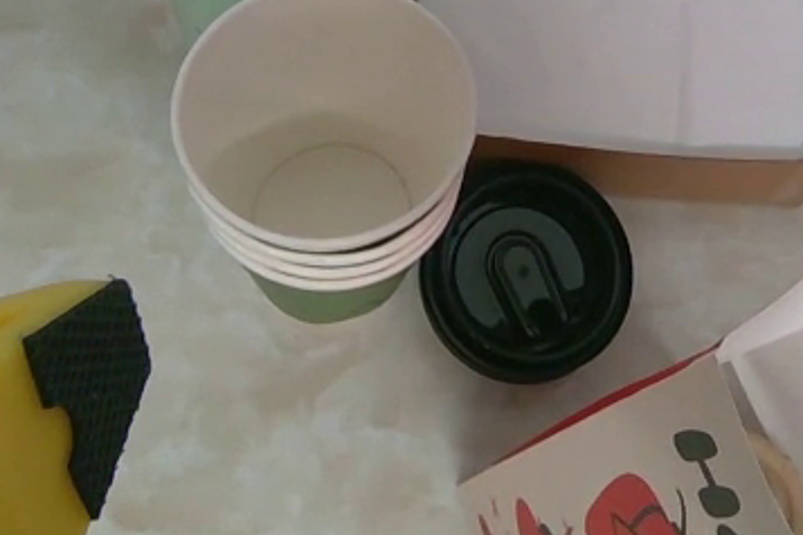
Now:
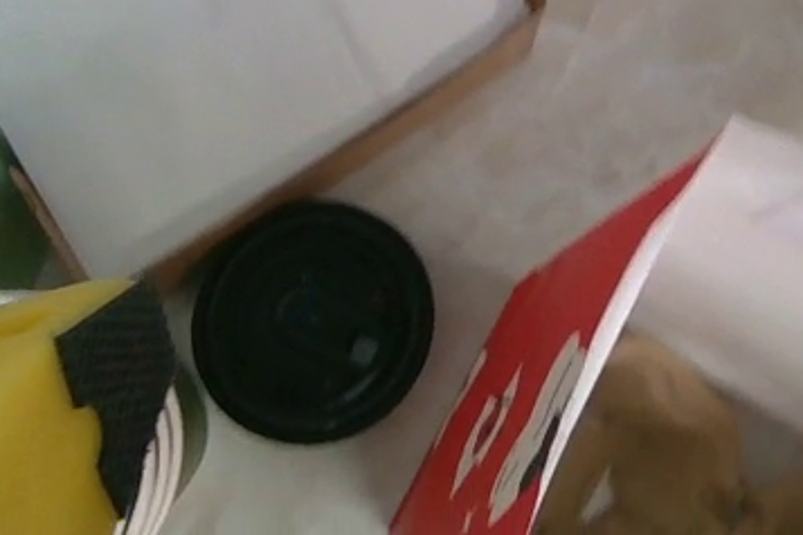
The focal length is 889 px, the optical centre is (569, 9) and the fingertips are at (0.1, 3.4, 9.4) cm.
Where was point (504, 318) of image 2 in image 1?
[641, 383]
